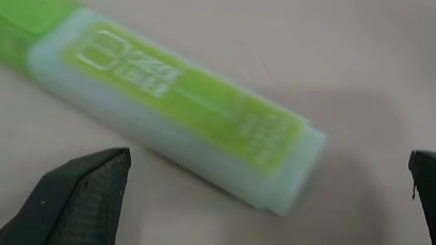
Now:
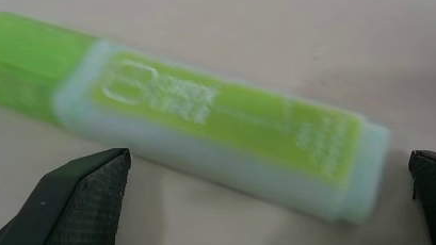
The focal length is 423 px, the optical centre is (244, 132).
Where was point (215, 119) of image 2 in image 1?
moved
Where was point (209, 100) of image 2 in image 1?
moved
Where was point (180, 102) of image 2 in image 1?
moved
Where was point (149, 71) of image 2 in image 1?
moved
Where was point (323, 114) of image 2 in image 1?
moved
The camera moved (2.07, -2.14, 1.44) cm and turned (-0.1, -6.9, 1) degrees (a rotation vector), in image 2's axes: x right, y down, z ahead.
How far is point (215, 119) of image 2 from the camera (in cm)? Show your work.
Match in image 1: it moved, so can't triangulate
Estimated depth ~ 9.5 cm
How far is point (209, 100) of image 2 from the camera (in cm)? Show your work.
Match in image 1: it moved, so can't triangulate
Estimated depth ~ 9.8 cm
